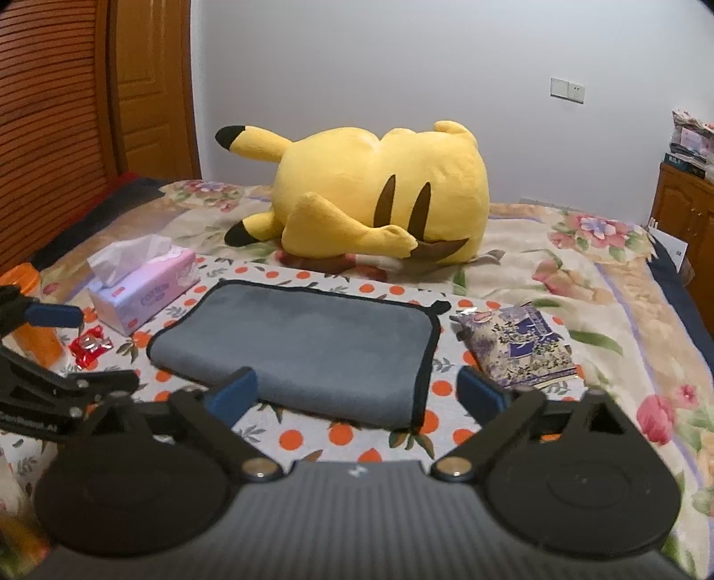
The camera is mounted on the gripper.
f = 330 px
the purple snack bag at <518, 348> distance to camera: 319 millimetres
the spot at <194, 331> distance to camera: 354 millimetres
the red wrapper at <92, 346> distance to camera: 326 millimetres
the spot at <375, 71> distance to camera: 1310 millimetres
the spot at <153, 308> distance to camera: 400 millimetres
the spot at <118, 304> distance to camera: 339 millimetres
